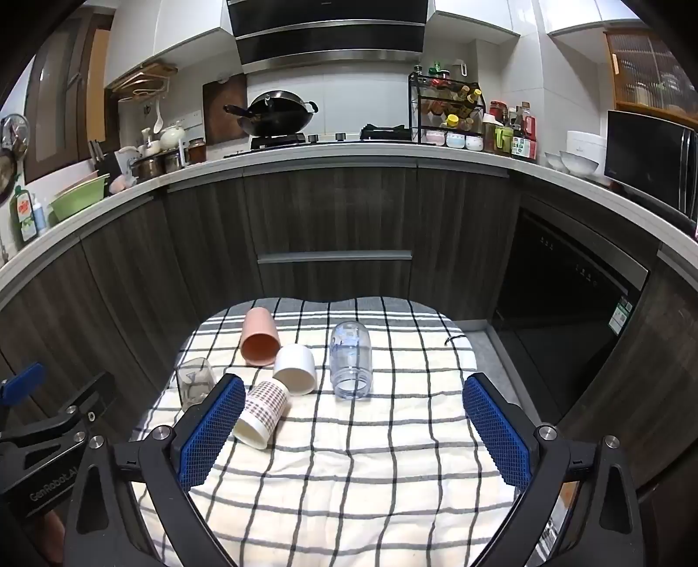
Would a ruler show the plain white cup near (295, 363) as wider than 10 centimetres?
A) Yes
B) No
B
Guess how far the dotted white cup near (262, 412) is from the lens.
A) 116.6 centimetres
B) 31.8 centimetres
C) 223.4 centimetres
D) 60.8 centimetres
B
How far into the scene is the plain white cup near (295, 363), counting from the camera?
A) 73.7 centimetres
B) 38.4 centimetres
B
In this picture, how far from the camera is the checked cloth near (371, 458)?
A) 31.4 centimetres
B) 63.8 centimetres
A
